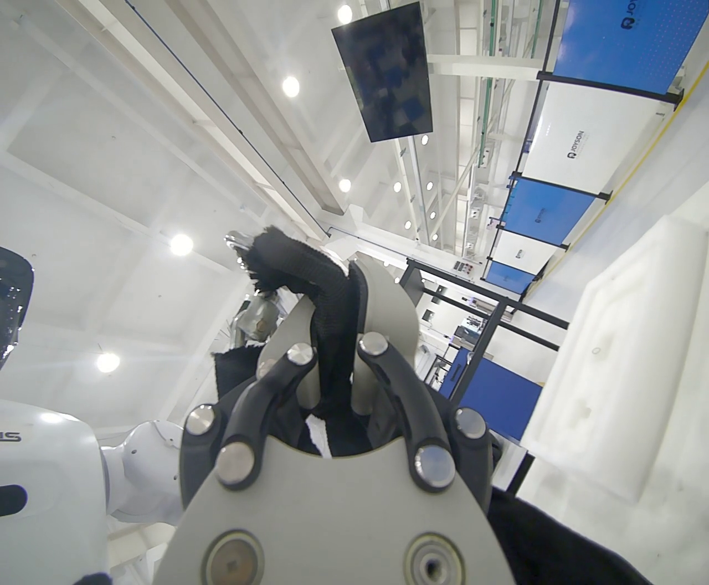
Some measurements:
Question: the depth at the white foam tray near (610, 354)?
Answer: 0.28 m.

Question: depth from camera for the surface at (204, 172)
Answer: 3.36 m.

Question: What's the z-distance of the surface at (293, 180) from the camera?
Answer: 4.34 m.

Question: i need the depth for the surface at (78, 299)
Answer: 2.91 m.

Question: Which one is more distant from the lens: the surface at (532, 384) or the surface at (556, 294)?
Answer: The surface at (556, 294).

